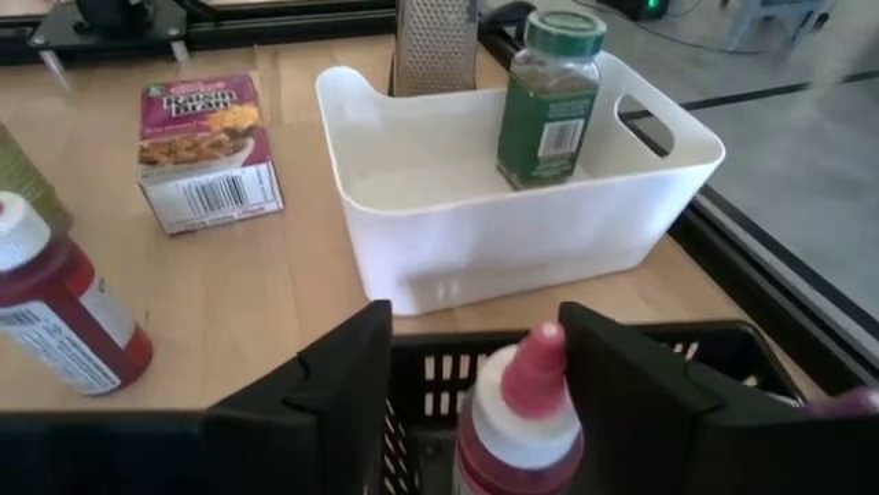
To line up with the black basket at (411, 378), the gripper should sidestep left.
versus the black basket at (411, 378), the red-capped bottle at (519, 421) in camera depth: closer
Gripper direction (vertical, image) to get away from the red-capped bottle at (519, 421): up.
